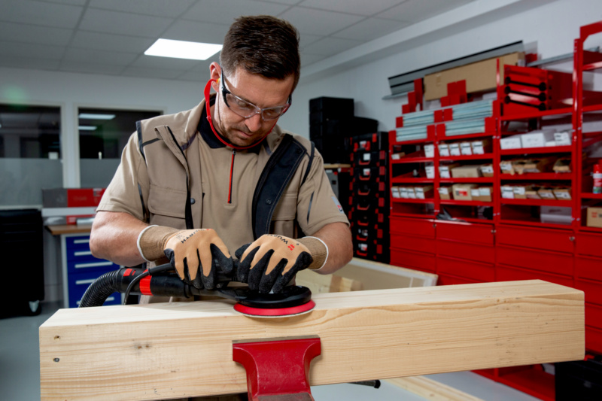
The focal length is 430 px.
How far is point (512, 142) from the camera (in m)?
2.993
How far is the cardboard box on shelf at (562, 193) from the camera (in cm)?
270.9
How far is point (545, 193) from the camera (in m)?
2.822
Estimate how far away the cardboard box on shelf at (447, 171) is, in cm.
355.1
